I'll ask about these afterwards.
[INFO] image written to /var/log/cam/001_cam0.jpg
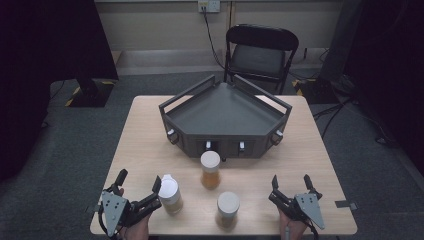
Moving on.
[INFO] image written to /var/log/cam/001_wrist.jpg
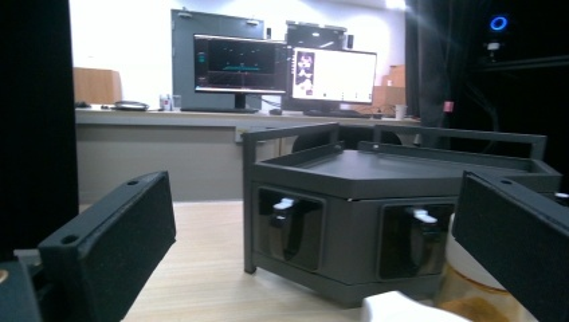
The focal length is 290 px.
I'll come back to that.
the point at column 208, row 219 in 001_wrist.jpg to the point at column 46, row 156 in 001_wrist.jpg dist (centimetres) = 104.1
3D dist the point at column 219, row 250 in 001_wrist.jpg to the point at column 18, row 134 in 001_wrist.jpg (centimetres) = 117.1
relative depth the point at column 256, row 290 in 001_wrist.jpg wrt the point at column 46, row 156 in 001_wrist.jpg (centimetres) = -82.4
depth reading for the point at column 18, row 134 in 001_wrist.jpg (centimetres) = 108.4
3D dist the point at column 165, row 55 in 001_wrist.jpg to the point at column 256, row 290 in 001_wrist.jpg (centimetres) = 383.2
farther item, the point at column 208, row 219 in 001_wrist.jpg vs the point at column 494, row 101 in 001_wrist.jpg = point at column 494, row 101 in 001_wrist.jpg
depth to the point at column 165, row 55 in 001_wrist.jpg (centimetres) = 355.7
